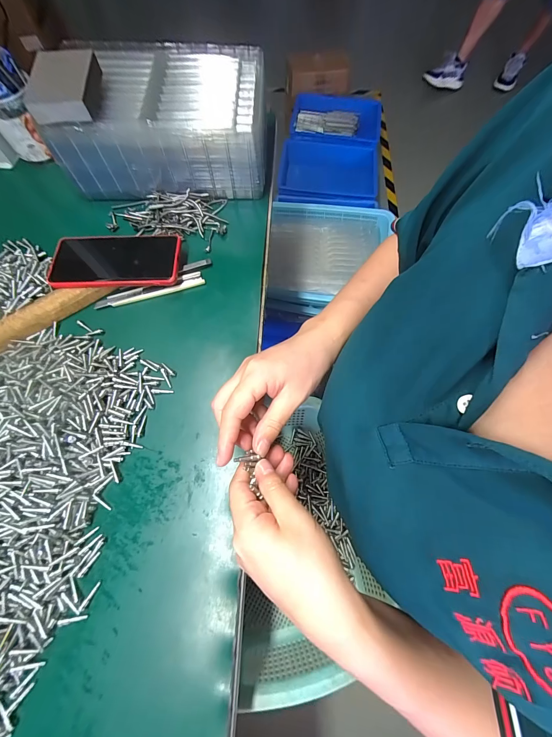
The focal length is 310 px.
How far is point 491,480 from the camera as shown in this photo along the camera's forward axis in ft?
0.510

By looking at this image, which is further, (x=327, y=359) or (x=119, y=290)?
(x=119, y=290)

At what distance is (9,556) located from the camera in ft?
0.905

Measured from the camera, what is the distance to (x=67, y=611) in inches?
10.80

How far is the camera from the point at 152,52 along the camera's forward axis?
40.1cm

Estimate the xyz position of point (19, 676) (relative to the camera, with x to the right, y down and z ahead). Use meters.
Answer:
(-0.215, 0.257, 0.256)

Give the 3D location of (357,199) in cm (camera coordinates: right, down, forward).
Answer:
(31.4, -65.5, 118.5)

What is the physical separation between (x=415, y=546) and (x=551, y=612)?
0.060 m

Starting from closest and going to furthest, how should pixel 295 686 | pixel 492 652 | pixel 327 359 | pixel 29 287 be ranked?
pixel 492 652 → pixel 327 359 → pixel 295 686 → pixel 29 287

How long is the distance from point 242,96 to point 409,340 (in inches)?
15.98

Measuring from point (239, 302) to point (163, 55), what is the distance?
340mm

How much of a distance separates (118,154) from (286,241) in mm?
447

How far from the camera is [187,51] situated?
409 millimetres

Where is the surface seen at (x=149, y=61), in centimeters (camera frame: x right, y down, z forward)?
(-16.4, -39.9, 39.8)

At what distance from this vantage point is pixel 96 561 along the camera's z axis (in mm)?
291

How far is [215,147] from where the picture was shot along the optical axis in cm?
38.8

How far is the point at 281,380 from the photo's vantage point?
0.825 feet

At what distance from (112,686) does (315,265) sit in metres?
0.752

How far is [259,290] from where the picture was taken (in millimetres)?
401

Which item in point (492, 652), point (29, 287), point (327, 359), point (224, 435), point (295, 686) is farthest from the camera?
point (29, 287)

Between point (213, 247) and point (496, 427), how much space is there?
1.293 ft

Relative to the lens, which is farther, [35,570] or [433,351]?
[35,570]
